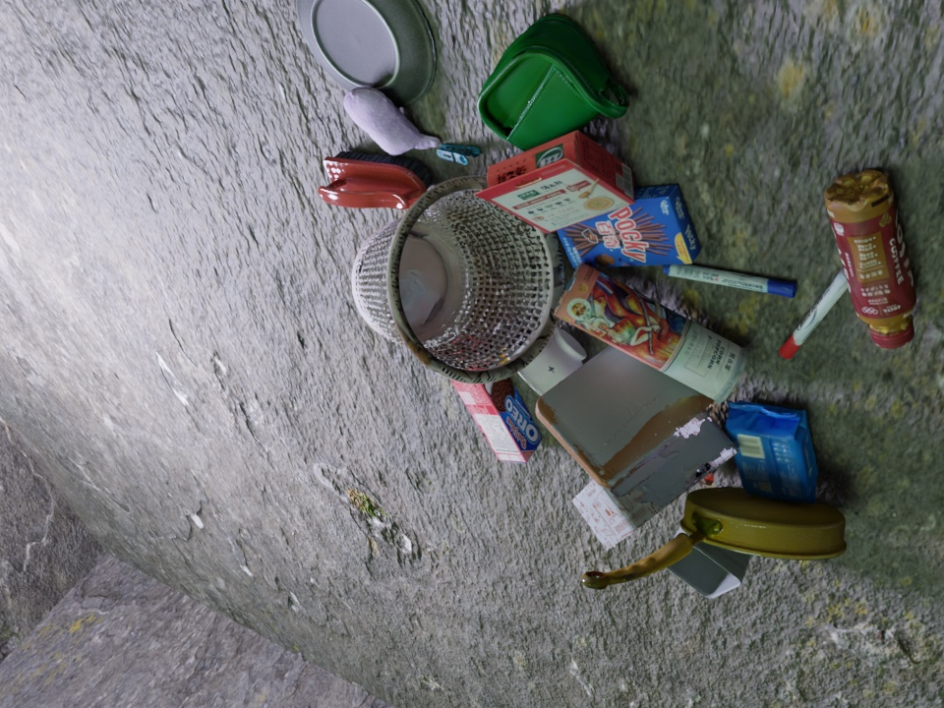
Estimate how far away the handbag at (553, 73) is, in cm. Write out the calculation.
Endpoints: (486, 126), (601, 52)
Physical size ≈ 13.4 cm
Size in pixels = √((601 - 486)² + (126 - 52)²) = 137 px
Focal length ≈ 900 px
Distance from the camera = focal length · physical size / size in pixels = 900 · 13.4 / 137 = 88.0 cm
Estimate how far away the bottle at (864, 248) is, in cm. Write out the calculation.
Endpoints: (853, 172), (896, 347)
Physical size ≈ 16.7 cm
Size in pixels = √((896 - 853)² + (347 - 172)²) = 180 px
Distance from the camera = focal length · physical size / size in pixels = 900 · 16.7 / 180 = 83.5 cm
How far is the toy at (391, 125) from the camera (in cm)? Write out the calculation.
Endpoints: (353, 88), (426, 149)
Physical size ≈ 10.7 cm
Size in pixels = √((426 - 353)² + (149 - 88)²) = 95 px
Distance from the camera = focal length · physical size / size in pixels = 900 · 10.7 / 95 = 101.4 cm
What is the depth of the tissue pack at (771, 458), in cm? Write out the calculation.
Endpoints: (773, 405), (773, 499)
Physical size ≈ 11.3 cm
Size in pixels = 499 - 405 = 94 px
Distance from the camera = focal length · physical size / size in pixels = 900 · 11.3 / 94 = 108.2 cm
